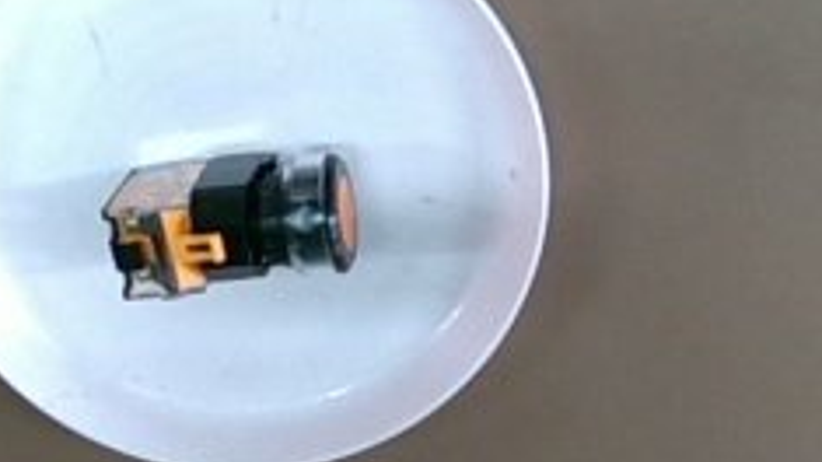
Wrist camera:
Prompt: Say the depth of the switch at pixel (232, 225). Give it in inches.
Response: The camera is 14.8 in from the switch at pixel (232, 225).

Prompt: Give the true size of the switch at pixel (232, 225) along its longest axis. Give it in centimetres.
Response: Looks like 7.0 cm.

